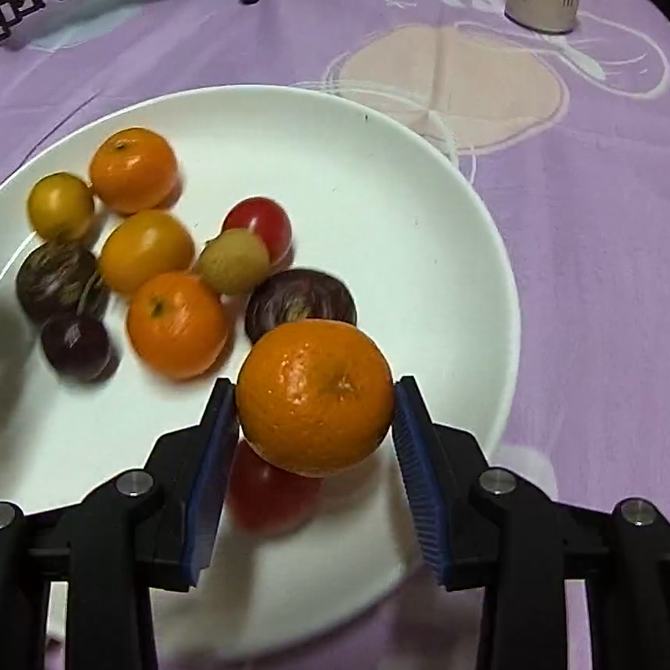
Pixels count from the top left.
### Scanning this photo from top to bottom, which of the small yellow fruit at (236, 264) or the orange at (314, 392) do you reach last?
The orange

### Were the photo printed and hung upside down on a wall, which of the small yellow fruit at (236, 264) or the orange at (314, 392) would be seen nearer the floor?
The small yellow fruit

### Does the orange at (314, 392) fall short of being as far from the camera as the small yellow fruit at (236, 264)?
Yes

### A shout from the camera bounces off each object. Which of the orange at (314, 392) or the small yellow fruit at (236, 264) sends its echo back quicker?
The orange

